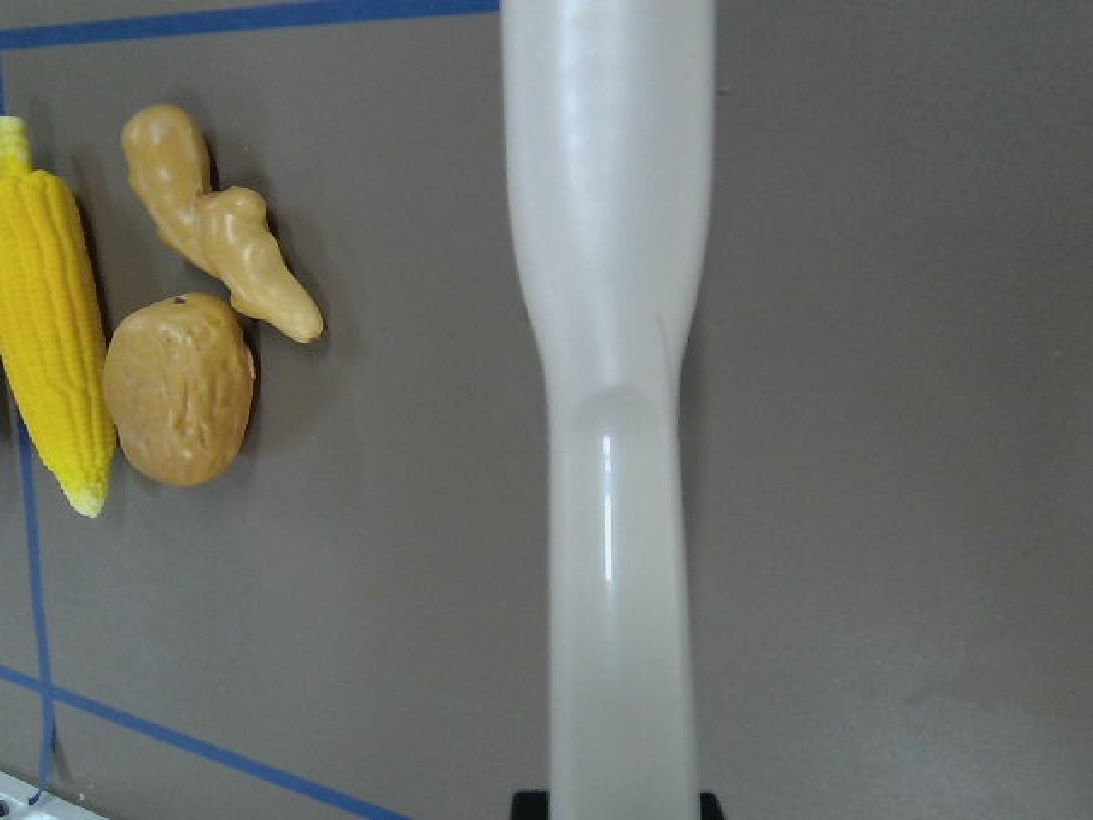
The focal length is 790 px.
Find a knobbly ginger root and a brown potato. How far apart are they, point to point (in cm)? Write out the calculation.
Knobbly ginger root: at (217, 229), depth ≈ 35.9 cm
Brown potato: at (180, 366), depth ≈ 35.5 cm
Gap in the image plane ≈ 6.4 cm
Depth gap = 35.9 - 35.5 = 0.4 cm
Straight-line distance = √(gap in the image plane² + depth gap²) = √(6.4² + 0.4²) = 6.4 cm
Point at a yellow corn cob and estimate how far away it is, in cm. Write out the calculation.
Pixel: (52, 323)
Edges: (32, 171), (70, 502)
Size in pixels = √((70 - 32)² + (502 - 171)²) = 333 px
True size ≈ 17.3 cm
Depth = focal length × true size / size in pixels = 790 × 17.3 / 333 = 41.0 cm
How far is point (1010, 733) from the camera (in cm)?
29.1
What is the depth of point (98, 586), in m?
0.474
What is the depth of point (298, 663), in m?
0.422
